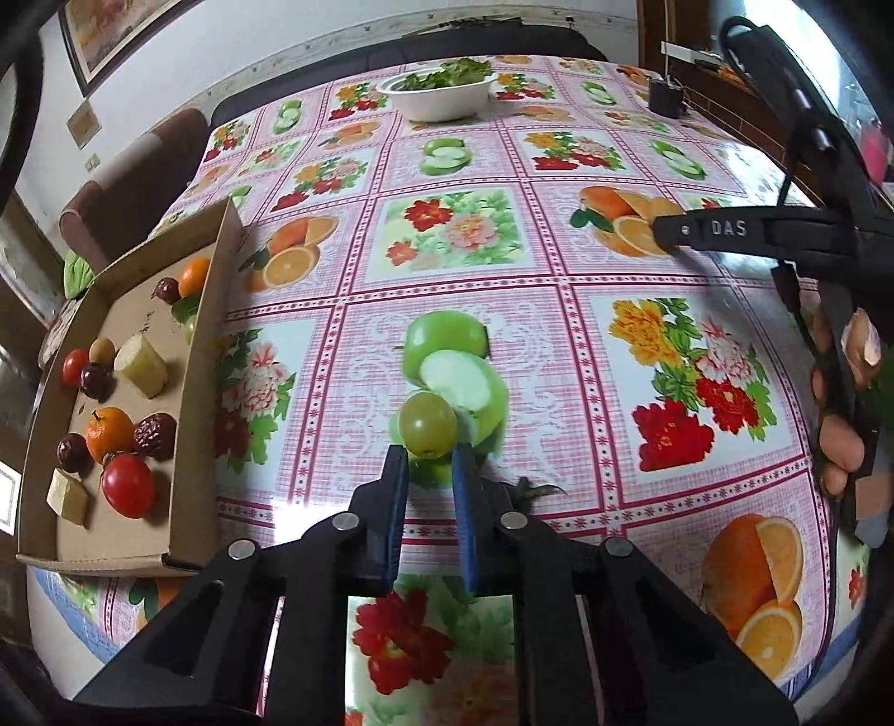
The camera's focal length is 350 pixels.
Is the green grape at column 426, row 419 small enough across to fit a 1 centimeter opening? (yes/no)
No.
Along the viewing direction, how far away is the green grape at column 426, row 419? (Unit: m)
About 0.127 meters.
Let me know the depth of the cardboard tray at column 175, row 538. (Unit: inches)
About 3.5 inches.
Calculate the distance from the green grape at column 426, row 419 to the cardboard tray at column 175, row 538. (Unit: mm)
About 109 millimeters.
